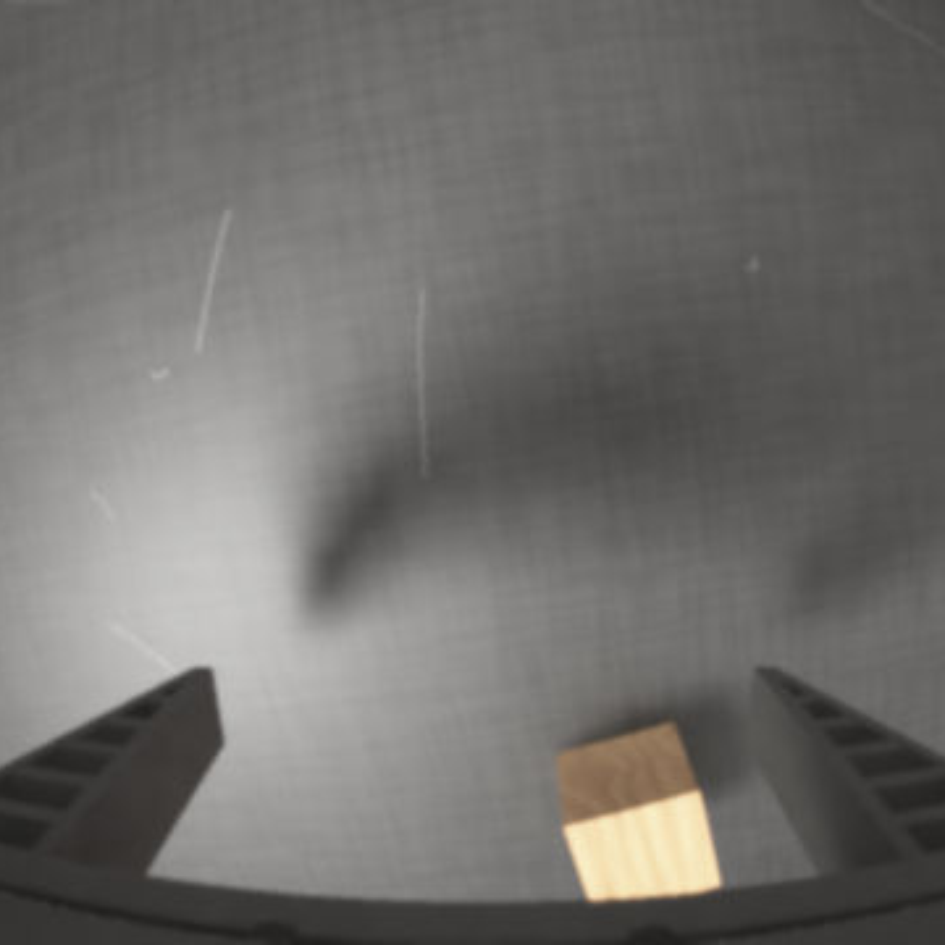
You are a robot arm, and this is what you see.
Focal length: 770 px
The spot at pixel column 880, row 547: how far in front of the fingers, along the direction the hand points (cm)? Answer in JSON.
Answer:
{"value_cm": 2.7}
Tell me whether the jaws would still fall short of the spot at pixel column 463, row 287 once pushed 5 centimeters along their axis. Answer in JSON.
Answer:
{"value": false}
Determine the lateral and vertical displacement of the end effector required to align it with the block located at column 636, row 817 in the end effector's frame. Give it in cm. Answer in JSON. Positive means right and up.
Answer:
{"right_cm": 2.8, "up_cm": -2.5}
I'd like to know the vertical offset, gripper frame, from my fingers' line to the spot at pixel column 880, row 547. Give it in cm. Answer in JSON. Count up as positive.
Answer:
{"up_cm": 2.1}
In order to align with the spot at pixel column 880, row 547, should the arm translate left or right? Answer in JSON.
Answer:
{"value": "right"}
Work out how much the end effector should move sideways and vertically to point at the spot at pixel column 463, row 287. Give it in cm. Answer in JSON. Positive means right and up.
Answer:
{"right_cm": -0.3, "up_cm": 7.3}
